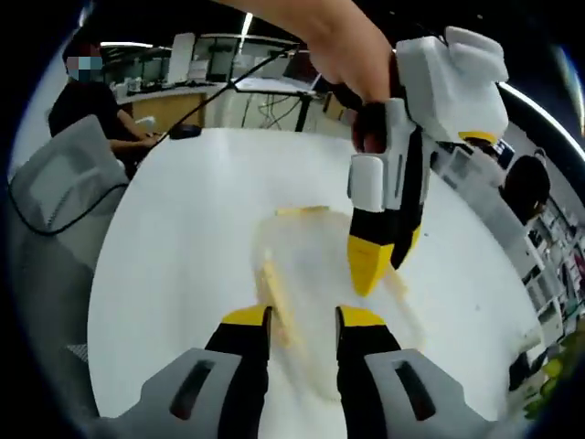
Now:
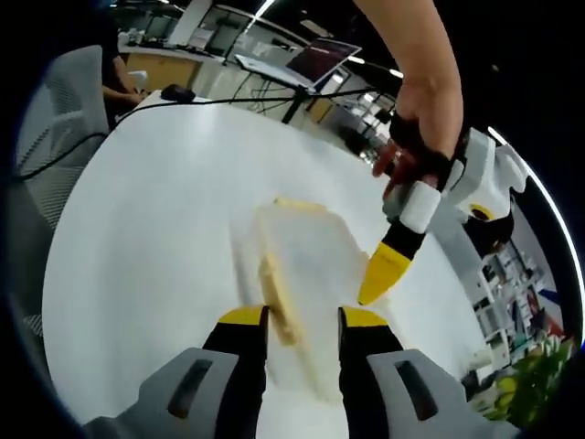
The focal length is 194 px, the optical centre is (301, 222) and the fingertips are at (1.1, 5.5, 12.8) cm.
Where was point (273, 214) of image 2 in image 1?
[272, 226]
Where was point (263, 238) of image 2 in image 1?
[262, 249]
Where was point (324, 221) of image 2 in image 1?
[325, 222]
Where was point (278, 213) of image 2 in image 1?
[277, 224]
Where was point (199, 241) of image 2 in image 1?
[217, 263]
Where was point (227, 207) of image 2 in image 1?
[239, 227]
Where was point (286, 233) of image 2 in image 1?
[285, 241]
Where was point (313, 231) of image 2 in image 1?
[312, 237]
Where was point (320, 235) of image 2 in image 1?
[321, 239]
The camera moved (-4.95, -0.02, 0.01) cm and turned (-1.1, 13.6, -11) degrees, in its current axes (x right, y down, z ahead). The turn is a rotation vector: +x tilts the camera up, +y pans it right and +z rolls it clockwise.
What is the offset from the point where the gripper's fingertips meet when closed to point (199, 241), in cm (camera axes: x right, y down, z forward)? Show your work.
Same point in image 1: (217, 263)
Lens distortion: small
Corrected for the turn = (217, 263) rotated by (1.1, -13.6, 11) degrees = (148, 241)
Disparity in x = 148 - 199 = -51 px
Pixels from centre = 148 - 301 = -153 px
Depth = (focal length · move right - pixels from centre · move ahead) / disparity = (194 · (-4.95) - (-153) · 0.01) / (-51) = (-960.3 - (-1.53)) / (-51) = -958.77 / (-51) = 18.8 cm
Right of the camera ≈ -10.9 cm
Down from the camera ≈ 2.1 cm
Offset = (right, down, depth) - fingertips = (-10.9, 2.1, 18.8) - (1.1, 5.5, 12.8) = (-12.0, -3.4, 6.0) cm
If I closed now, would that point be between the fingertips? no
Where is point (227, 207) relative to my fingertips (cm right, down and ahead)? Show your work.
Same point in image 1: (239, 227)
Lens distortion: small
Corrected for the turn = (239, 227) rotated by (1.1, -13.6, 11) degrees = (184, 206)
Disparity in x = 184 - 227 = -43 px
Pixels from centre = 184 - 301 = -117 px
Depth = (focal length · move right - pixels from centre · move ahead) / disparity = (194 · (-4.95) - (-117) · 0.01) / (-43) = (-960.3 - (-1.17)) / (-43) = -959.13 / (-43) = 22.3 cm
Right of the camera ≈ -9.0 cm
Down from the camera ≈ -1.9 cm
Offset = (right, down, depth) - fingertips = (-9.0, -1.9, 22.3) - (1.1, 5.5, 12.8) = (-10.1, -7.4, 9.5) cm
If I closed now, would that point be between the fingertips? no
